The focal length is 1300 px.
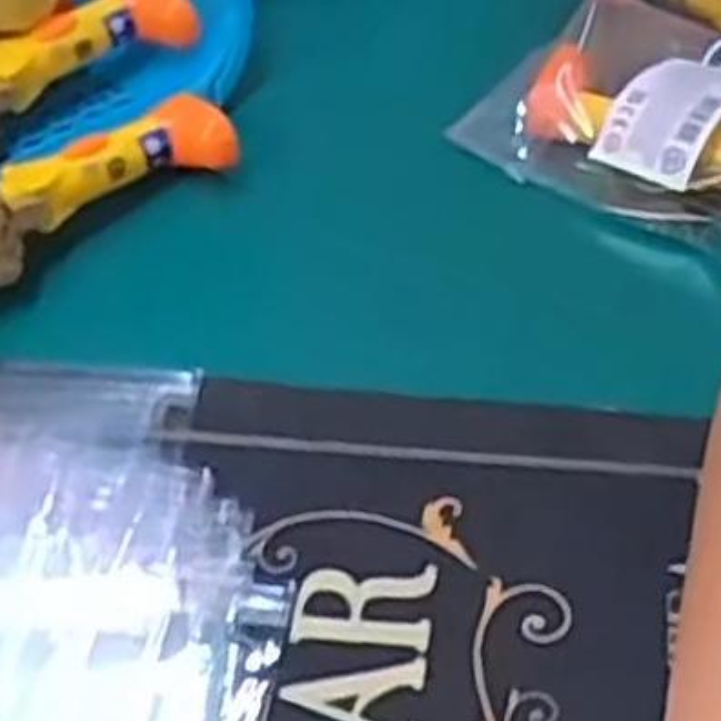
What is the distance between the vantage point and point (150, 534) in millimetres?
378

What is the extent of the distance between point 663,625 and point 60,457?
0.601 feet

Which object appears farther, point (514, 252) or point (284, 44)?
point (284, 44)

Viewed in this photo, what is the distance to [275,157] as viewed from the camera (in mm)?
513

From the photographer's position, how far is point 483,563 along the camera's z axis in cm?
37.1

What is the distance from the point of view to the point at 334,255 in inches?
20.01

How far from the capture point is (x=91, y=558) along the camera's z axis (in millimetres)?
374

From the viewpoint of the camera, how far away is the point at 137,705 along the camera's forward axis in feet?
1.14

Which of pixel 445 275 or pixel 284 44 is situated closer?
pixel 445 275

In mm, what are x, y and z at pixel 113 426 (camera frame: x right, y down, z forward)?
(-75, 20, 407)

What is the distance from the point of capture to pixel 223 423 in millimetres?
407

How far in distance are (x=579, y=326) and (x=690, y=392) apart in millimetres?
47

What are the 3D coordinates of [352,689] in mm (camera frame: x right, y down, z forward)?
(-2, 88, 349)

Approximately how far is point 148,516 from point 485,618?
102 millimetres

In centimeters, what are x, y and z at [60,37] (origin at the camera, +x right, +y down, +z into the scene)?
(-10.8, -11.8, 48.2)

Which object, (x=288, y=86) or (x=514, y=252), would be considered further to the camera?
(x=288, y=86)

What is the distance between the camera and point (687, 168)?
445 millimetres

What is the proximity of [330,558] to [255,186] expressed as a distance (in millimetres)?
180

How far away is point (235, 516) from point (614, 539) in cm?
11.1

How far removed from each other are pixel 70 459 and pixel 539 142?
0.686 ft

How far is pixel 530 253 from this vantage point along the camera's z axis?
0.47 meters
